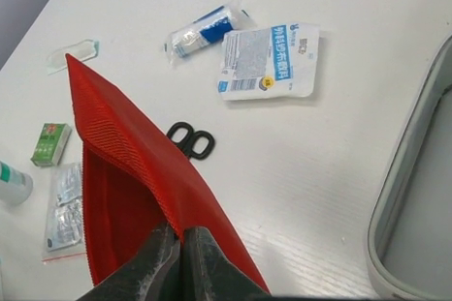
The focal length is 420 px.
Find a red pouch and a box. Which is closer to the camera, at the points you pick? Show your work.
Red pouch: pixel (121, 186), depth ≈ 18.4 cm
Box: pixel (56, 132), depth ≈ 54.5 cm
Comparison: 18.4 < 54.5
Closer: red pouch
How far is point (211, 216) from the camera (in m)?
0.160
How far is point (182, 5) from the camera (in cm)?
57.0
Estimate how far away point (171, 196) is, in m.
0.147
